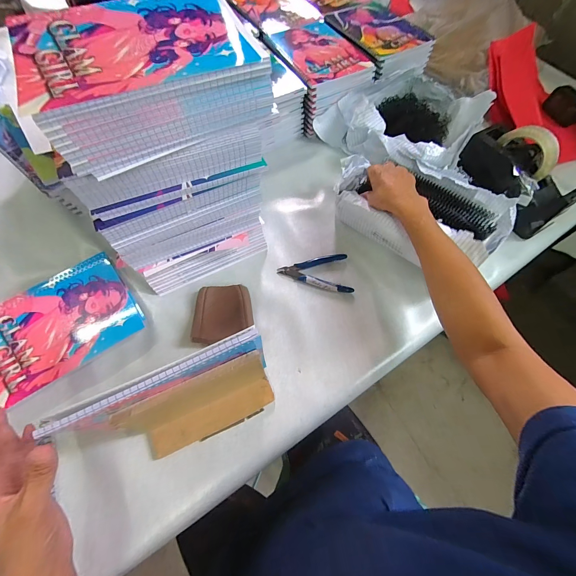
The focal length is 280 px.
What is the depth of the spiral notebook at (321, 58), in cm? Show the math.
Edges: (267, 36), (373, 77)
Real size parallel to the image plane ≈ 23.2 cm
Size in the image = √((373 - 267)² + (77 - 36)²) = 114 px
Distance = focal length · real size / size in the image = 280 · 23.2 / 114 = 57.0 cm
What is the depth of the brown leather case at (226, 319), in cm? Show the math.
Edges: (192, 322), (254, 321)
Real size parallel to the image plane ≈ 9.3 cm
Size in the image = √((254 - 192)² + (322 - 321)²) = 62 px
Distance = focal length · real size / size in the image = 280 · 9.3 / 62 = 42.0 cm
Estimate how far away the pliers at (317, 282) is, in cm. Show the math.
Edges: (276, 270), (354, 291)
Real size parallel to the image plane ≈ 13.4 cm
Size in the image = √((354 - 276)² + (291 - 270)²) = 81 px
Distance = focal length · real size / size in the image = 280 · 13.4 / 81 = 46.3 cm
